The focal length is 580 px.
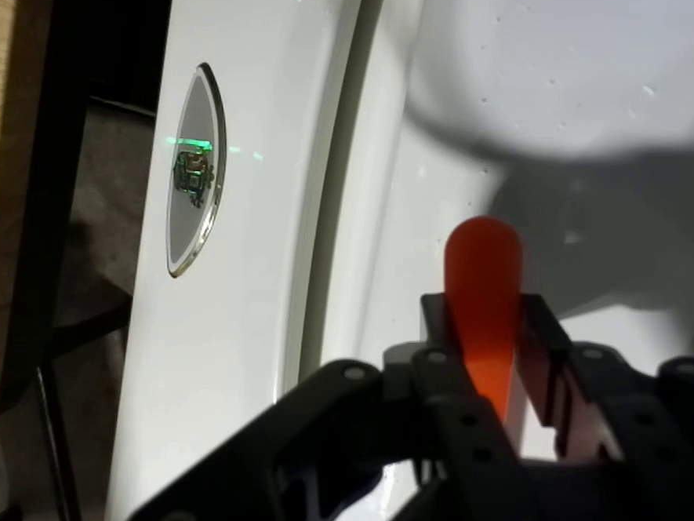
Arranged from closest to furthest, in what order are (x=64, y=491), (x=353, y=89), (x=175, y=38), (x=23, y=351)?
(x=353, y=89) → (x=175, y=38) → (x=23, y=351) → (x=64, y=491)

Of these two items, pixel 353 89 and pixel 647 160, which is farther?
pixel 353 89

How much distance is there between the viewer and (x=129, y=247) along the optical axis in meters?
1.149

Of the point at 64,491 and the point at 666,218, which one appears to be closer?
the point at 666,218

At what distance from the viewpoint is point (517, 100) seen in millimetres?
184

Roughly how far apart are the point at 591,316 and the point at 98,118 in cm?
113.1

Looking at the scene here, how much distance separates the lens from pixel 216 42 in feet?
0.797

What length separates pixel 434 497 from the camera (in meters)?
0.087

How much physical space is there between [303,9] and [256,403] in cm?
15.0

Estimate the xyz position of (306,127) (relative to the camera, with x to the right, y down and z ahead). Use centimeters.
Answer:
(-1.5, -4.8, 21.1)

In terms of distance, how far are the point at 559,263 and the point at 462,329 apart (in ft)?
0.176

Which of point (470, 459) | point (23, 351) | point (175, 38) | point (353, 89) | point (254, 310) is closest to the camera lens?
point (470, 459)

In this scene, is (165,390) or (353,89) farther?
(165,390)

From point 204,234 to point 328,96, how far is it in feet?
0.269

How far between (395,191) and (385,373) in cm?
8.6

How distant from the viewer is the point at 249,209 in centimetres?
22.9

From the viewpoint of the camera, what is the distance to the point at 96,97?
48.7cm

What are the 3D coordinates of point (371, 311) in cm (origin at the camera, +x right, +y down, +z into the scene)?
(0.9, 1.8, 20.6)

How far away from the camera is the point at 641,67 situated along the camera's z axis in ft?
0.575

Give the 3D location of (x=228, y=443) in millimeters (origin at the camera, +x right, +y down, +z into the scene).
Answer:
(-20, 31, 100)

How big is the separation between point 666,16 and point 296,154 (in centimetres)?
12.9

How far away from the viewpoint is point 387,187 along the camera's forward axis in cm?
20.0

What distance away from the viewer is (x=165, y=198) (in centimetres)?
26.8
